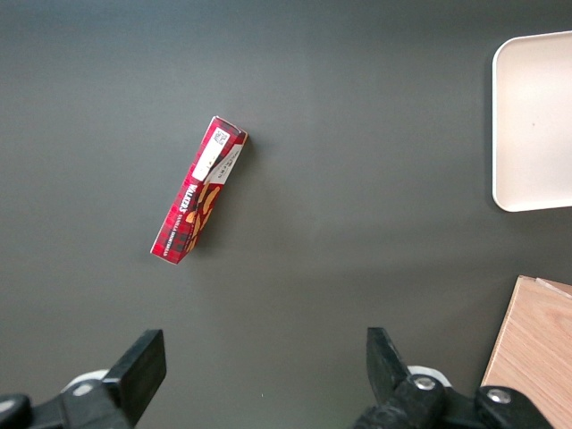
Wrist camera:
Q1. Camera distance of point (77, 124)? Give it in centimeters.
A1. 54.9 centimeters

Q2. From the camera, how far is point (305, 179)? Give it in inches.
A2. 22.2 inches

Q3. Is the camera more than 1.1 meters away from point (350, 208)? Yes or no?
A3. no

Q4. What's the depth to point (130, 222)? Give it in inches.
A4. 22.6 inches

